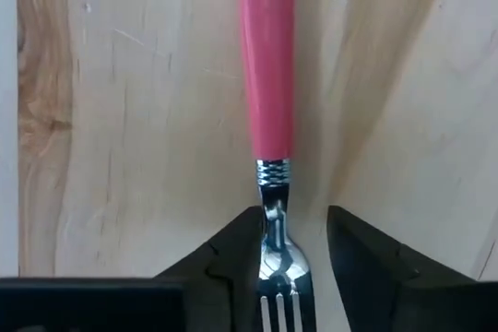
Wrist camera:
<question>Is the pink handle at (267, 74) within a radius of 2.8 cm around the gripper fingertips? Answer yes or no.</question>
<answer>No.</answer>
